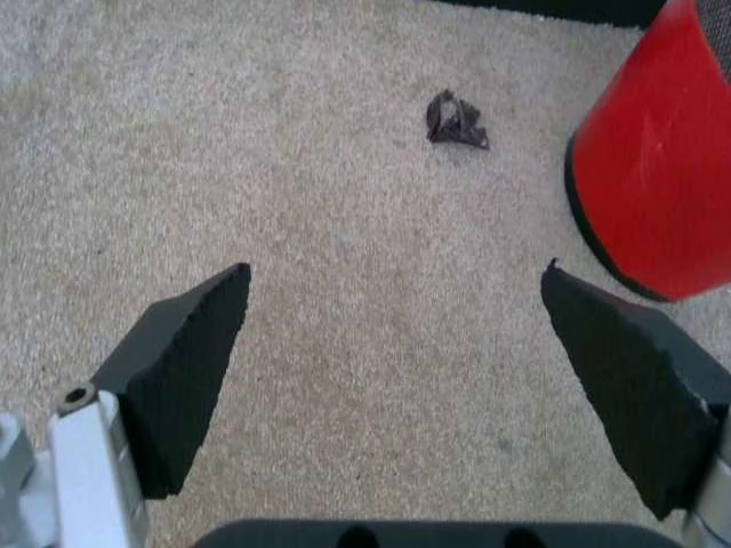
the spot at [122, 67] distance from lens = 33 cm
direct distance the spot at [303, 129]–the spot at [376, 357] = 18 cm
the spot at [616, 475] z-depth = 32 cm
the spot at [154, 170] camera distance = 31 cm
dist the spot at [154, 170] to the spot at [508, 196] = 34 cm
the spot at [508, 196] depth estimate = 38 cm
